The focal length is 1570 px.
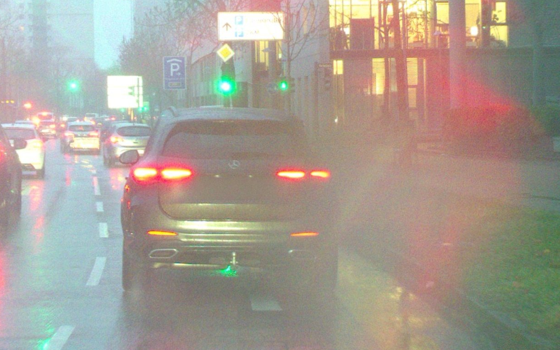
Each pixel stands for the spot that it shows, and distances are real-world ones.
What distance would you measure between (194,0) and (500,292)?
114 ft

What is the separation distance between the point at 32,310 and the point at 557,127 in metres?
33.7

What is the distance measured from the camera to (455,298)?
1306 centimetres

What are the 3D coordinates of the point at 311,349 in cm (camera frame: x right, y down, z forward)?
(25, 138, 1248)

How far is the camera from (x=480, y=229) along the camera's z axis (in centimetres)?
1827

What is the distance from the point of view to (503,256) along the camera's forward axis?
48.7ft

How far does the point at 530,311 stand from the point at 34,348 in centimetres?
363

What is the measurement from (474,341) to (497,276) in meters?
2.39

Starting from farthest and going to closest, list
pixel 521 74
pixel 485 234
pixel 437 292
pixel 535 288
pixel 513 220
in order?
pixel 521 74 > pixel 513 220 > pixel 485 234 > pixel 437 292 > pixel 535 288

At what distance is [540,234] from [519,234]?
244 mm

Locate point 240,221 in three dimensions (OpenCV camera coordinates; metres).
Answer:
(-0.32, 0.37, 12.51)

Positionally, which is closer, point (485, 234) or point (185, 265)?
point (185, 265)

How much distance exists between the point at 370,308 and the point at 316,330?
0.51 meters

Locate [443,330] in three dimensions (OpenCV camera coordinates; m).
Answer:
(1.27, 1.21, 12.28)

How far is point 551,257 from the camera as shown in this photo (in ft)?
48.2

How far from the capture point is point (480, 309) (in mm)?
12194

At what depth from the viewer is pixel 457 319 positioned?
40.5 ft

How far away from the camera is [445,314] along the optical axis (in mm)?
12484

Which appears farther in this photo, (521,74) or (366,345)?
(521,74)

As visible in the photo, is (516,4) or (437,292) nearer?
(437,292)

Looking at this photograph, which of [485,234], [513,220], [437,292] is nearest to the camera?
[437,292]

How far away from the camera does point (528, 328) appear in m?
10.8

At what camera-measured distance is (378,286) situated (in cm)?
1255
